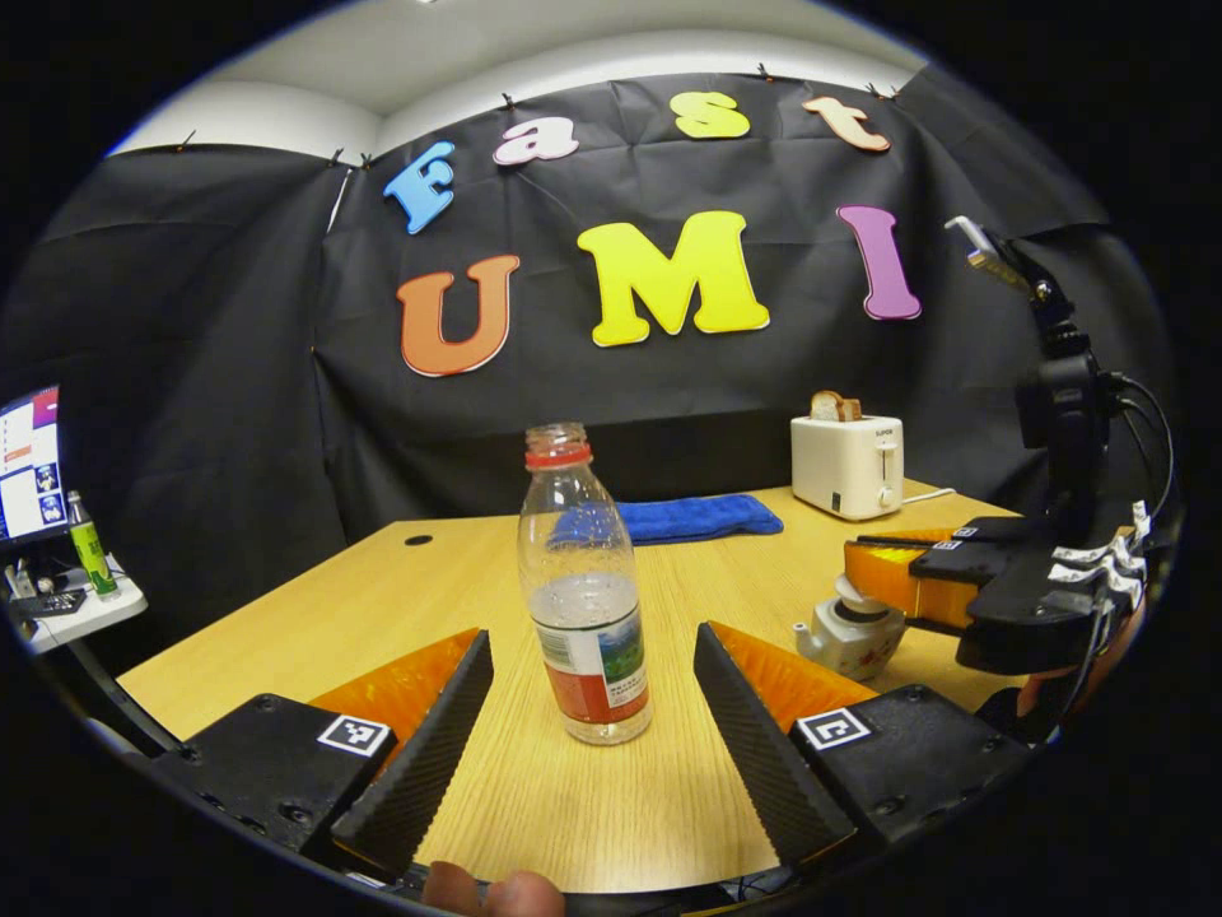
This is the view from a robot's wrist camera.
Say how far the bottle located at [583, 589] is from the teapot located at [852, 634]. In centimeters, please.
about 15.6 cm
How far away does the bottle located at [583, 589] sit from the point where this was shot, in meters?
about 0.166 m
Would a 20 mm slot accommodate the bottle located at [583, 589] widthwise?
nope
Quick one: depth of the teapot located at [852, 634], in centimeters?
about 17.7 cm
